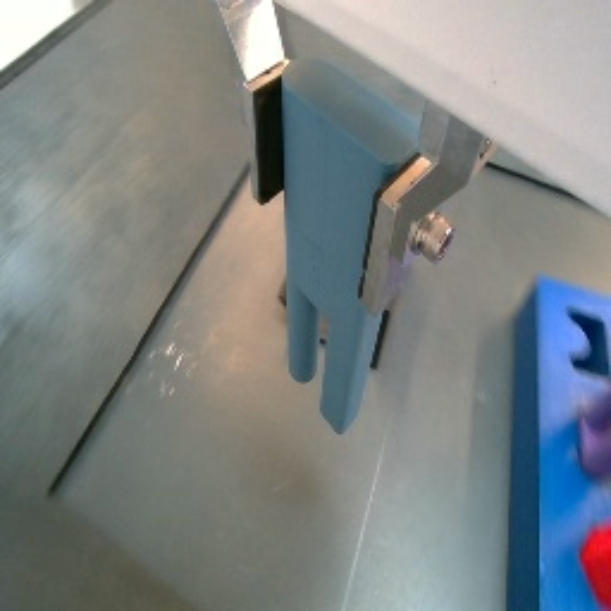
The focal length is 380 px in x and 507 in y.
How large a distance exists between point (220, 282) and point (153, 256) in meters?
0.07

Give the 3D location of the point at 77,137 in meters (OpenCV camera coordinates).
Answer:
(-0.218, -0.127, 0.366)

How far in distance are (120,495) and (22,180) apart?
22.8 centimetres

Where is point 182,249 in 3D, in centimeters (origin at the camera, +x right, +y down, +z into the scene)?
(-13.0, -4.9, 41.8)

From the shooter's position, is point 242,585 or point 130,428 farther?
point 130,428

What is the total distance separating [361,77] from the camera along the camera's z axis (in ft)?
1.77

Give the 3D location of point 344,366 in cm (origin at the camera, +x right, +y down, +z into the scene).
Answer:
(2.2, 2.1, 18.1)

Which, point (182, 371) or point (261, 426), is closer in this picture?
point (261, 426)

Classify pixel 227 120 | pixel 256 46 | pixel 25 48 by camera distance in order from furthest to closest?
pixel 227 120
pixel 25 48
pixel 256 46

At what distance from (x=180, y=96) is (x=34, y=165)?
0.17 metres

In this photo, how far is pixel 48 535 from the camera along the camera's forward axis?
0.28m

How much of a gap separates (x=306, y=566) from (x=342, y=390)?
16.0cm

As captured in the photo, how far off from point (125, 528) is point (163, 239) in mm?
216

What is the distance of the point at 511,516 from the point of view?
0.30 metres

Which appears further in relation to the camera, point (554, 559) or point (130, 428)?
point (130, 428)

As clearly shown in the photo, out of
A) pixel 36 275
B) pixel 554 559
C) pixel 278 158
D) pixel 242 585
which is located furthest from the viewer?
pixel 36 275

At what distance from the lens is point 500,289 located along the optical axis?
41.3cm

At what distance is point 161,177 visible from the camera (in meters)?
0.41

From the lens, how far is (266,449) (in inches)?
13.27

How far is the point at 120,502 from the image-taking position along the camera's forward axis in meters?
0.32

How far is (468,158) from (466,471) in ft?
0.96

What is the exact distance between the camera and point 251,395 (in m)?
0.36

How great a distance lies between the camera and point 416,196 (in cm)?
10.2
